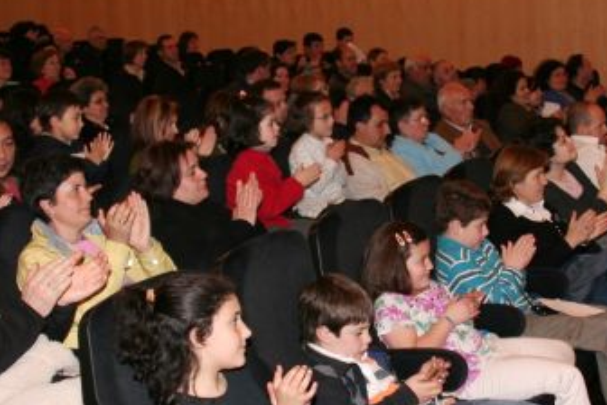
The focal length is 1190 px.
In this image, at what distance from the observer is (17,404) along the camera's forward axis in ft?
9.89

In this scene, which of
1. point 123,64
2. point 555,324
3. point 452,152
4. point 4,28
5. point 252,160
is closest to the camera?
point 555,324

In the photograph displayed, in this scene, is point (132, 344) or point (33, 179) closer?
point (132, 344)

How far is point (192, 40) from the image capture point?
11315 mm

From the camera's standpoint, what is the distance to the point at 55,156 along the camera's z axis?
3.50m

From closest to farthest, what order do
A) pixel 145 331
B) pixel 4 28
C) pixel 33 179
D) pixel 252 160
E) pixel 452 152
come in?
pixel 145 331 < pixel 33 179 < pixel 252 160 < pixel 452 152 < pixel 4 28

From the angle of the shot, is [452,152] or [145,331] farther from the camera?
[452,152]

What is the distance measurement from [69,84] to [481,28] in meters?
5.51

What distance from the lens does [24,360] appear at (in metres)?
3.17

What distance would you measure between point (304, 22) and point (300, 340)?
33.4ft

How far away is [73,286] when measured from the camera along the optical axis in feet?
10.6

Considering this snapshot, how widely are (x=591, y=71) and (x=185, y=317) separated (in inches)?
316

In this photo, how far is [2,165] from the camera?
4.88m

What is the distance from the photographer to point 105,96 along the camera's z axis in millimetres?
6897

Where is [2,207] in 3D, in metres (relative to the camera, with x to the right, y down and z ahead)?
(-1.03, 0.01, 4.11)

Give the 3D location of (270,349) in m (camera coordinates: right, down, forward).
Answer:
(-0.09, 0.40, 3.25)

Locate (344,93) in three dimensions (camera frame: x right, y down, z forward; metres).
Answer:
(0.28, -0.76, 8.24)

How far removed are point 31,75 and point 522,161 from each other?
5.36 m

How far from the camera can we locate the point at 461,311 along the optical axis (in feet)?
12.1

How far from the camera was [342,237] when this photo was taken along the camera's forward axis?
3.98m

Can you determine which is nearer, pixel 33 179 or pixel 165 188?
pixel 33 179

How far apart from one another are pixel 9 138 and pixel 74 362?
6.11 ft

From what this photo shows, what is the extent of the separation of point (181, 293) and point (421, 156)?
3.55 meters
